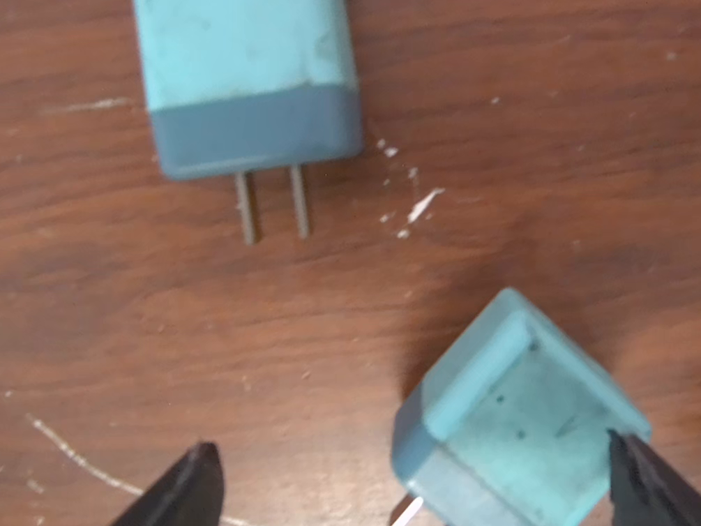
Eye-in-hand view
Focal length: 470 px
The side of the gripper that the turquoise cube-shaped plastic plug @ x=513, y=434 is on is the right.
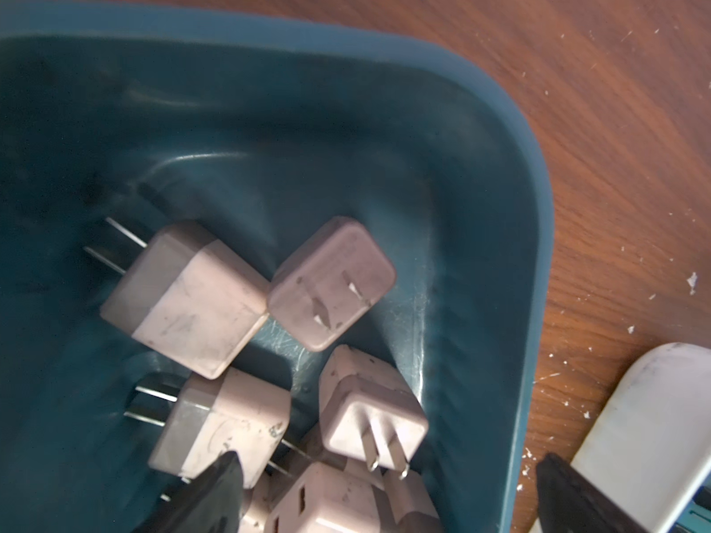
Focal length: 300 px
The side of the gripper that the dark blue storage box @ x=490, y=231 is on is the right.
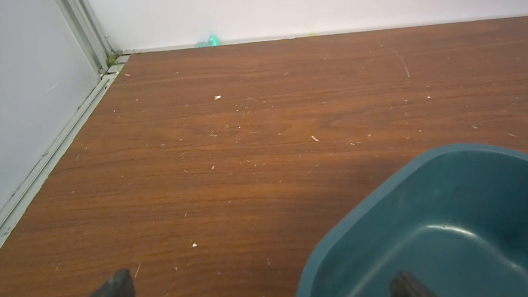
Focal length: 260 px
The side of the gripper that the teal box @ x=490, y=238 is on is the right.
